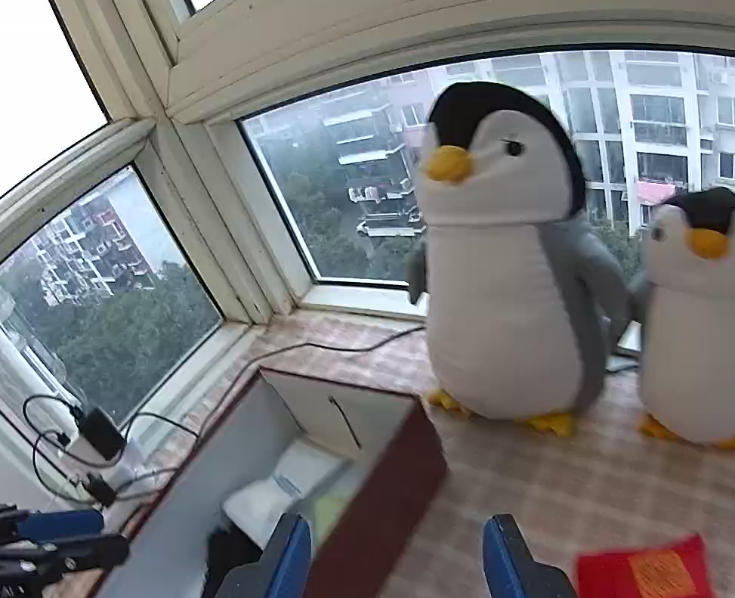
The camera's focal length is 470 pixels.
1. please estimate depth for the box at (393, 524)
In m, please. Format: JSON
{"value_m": 0.327}
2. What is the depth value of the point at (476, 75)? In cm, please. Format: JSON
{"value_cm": 39.1}
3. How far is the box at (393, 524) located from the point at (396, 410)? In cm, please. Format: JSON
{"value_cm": 9.3}
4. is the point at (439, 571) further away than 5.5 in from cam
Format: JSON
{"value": true}
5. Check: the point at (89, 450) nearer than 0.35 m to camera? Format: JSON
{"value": false}
